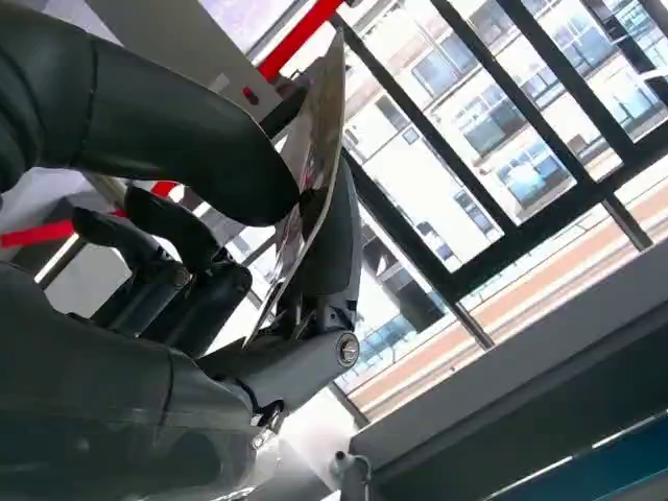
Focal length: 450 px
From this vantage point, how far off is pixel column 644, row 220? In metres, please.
3.10 m.
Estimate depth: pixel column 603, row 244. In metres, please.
3.22 m.
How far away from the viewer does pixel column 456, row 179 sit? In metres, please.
3.26 m.
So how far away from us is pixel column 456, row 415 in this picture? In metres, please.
3.26 m.
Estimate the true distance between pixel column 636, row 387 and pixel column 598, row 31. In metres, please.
2.18 m.
